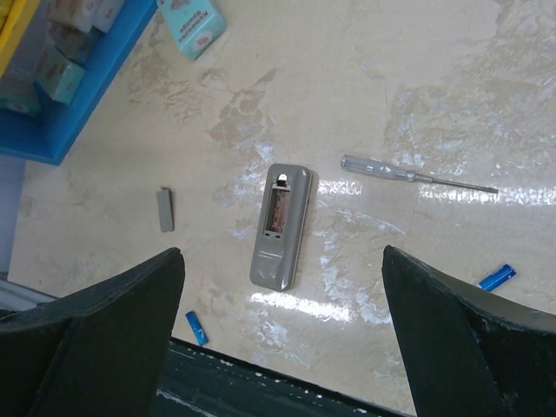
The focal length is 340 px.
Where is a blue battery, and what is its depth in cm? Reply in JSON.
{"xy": [192, 317], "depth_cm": 41.7}
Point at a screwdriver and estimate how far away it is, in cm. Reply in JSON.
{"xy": [354, 164], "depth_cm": 33.9}
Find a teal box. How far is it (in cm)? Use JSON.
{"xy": [195, 23], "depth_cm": 43.6}
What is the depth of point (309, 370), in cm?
34.2
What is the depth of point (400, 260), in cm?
12.6
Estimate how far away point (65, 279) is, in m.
0.57
